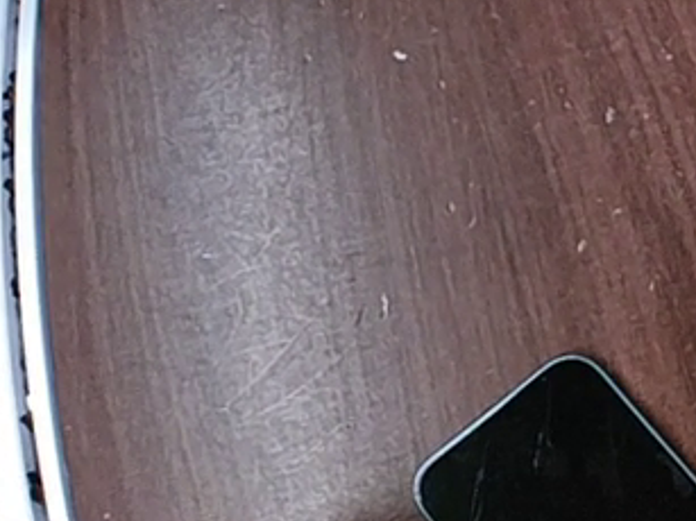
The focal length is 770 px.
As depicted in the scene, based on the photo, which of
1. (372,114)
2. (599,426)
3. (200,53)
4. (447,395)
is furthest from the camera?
(200,53)

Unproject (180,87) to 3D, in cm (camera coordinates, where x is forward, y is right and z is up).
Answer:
(28.6, -6.5, 6.4)

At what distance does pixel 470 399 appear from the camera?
0.24 metres

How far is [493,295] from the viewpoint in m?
0.24

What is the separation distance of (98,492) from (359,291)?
0.13 m

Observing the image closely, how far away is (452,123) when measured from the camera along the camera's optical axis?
9.99 inches

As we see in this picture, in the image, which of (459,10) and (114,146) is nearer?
(459,10)

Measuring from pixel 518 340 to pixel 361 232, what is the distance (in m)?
0.06

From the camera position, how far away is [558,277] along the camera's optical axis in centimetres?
23.7

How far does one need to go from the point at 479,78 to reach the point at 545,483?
0.14 meters

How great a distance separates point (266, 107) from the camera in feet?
0.90

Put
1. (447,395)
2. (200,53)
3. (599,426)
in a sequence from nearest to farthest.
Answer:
1. (599,426)
2. (447,395)
3. (200,53)

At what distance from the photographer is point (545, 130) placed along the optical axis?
24.4 cm

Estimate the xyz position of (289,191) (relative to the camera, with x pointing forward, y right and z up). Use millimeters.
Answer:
(267, -20, 24)

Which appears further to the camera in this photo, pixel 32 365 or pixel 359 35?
pixel 32 365

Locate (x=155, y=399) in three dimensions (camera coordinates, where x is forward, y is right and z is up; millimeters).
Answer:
(270, -70, -50)

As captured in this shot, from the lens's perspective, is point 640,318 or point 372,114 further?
point 372,114

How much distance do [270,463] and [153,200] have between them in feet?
0.34

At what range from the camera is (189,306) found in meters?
0.27

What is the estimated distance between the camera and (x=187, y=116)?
0.28 m

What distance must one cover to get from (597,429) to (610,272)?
0.05m

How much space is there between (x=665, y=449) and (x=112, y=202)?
0.21 metres

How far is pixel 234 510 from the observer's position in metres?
0.26
